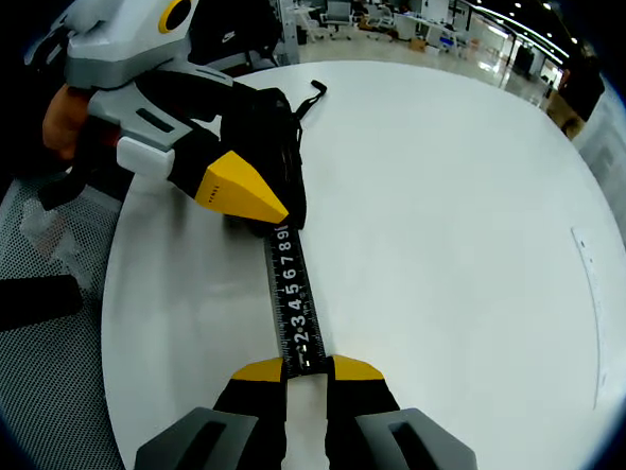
[request] What depth does the camera see pixel (x=318, y=341) at?
[A] 4 cm
[B] 5 cm
[C] 11 cm
[D] 8 cm
[reply] [C]
[request] What is the true 3D distance from the blade at (x=288, y=283) to pixel (x=457, y=323)?
[A] 7 cm
[B] 12 cm
[C] 20 cm
[D] 5 cm
[reply] [B]
[request] distance from camera to the blade at (x=288, y=283)?
[A] 25 cm
[B] 12 cm
[reply] [B]
[request] What is the distance between the camera and pixel (x=267, y=84)?
[A] 55 cm
[B] 19 cm
[C] 33 cm
[reply] [C]
[request] Could you estimate how much farther pixel (x=178, y=226) is from the camera than pixel (x=447, y=298)? Roughly is fine.
[reply] 5 cm
[request] Distance, pixel (x=178, y=226) to pixel (x=267, y=84)?
[A] 49 cm
[B] 11 cm
[C] 30 cm
[D] 18 cm
[reply] [C]
[request] What's the distance to pixel (x=457, y=323) from the camera position?
[A] 13 cm
[B] 3 cm
[C] 6 cm
[D] 26 cm
[reply] [A]
